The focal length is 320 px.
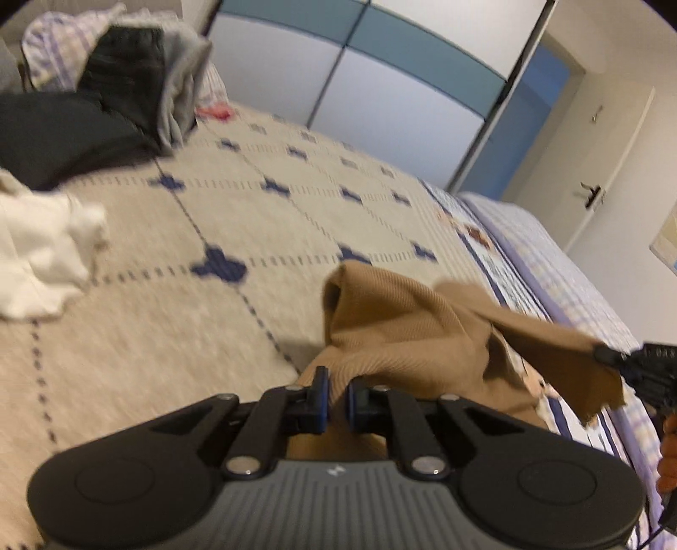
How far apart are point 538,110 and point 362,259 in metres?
2.761

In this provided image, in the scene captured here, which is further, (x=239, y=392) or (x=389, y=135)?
(x=389, y=135)

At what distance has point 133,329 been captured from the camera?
0.216m

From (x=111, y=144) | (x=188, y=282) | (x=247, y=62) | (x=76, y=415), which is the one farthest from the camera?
(x=247, y=62)

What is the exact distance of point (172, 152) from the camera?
0.482 metres

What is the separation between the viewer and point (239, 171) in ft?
1.803

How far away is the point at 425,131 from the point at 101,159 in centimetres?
159.9

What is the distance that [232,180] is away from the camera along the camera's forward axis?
50.4cm

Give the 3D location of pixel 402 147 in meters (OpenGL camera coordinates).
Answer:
(0.361, 0.824, -1.572)

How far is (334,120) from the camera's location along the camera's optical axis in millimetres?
1492

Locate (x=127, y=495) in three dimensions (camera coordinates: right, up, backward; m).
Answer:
(-0.041, -0.039, -0.043)

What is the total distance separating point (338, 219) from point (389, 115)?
1.263 metres

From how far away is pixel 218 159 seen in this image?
22.00 inches

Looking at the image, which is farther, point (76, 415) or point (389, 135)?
point (389, 135)

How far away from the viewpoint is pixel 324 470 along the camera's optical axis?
0.060 meters

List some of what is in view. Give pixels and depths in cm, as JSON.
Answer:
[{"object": "lever handle", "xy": [593, 194], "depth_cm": 146.1}]

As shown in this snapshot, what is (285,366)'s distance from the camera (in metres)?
0.257

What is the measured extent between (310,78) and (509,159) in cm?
198.6
